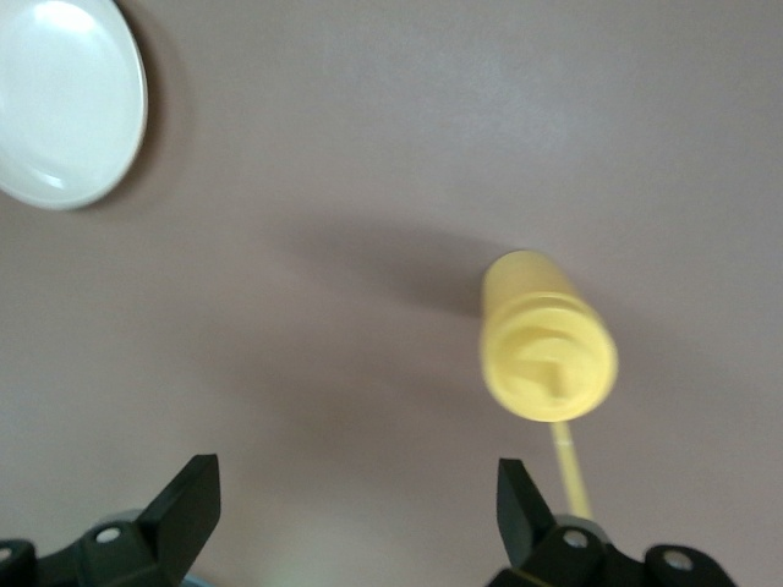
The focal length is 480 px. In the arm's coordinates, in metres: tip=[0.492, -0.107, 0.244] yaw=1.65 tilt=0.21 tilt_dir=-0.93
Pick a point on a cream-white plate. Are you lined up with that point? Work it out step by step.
Cream-white plate: pixel (71, 70)
Going straight down, the gripper lands at: (431, 299)
Gap right in the image: about -0.312 m
Gap up in the image: about 0.196 m
Image right, in the arm's axes = (cos(yaw), sin(yaw)) = (cos(1.65), sin(1.65)) = (-0.079, 0.997)
Image up, in the arm's axes = (-sin(yaw), cos(yaw)) = (-0.997, -0.079)
Move = gap right * image right + gap up * image up = -0.312 * (-0.079, 0.997) + 0.196 * (-0.997, -0.079) = (-0.171, -0.327) m
Goal = tip + move = (0.492, -0.107) + (-0.171, -0.327) = (0.321, -0.434) m
Length of the move = sqrt((-0.171)^2 + (-0.327)^2) = 0.369 m
Lined up (within 0.02 m)? 0.369 >= 0.02, so no
